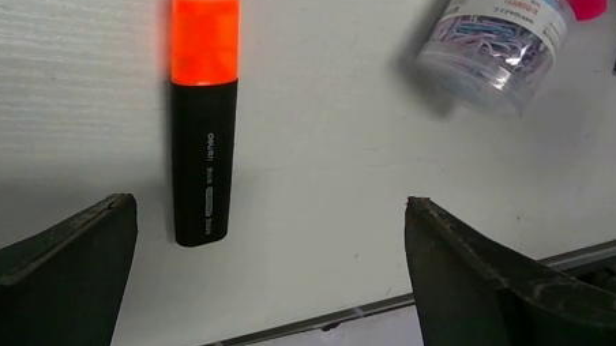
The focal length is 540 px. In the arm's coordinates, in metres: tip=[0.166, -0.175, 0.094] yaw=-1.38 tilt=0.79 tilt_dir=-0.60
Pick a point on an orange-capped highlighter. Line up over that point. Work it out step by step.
Orange-capped highlighter: at (203, 130)
Spot straight below the gripper: (153, 129)
Gap right in the picture: about 0.015 m
Gap up in the picture: about 0.001 m
Picture right, in the arm's axes = (cos(yaw), sin(yaw)) = (cos(-1.38), sin(-1.38)) = (0.190, -0.982)
Picture up, in the arm's axes = (-sin(yaw), cos(yaw)) = (0.982, 0.190)
Move = gap right * picture right + gap up * picture up = 0.015 * (0.190, -0.982) + 0.001 * (0.982, 0.190) = (0.004, -0.015) m
New position = tip + move = (0.166, -0.175) + (0.004, -0.015) = (0.170, -0.190) m
Length of the move = sqrt(0.004^2 + (-0.015)^2) = 0.016 m
Lined up to begin with (within 0.02 m)? 0.016 < 0.02, so yes
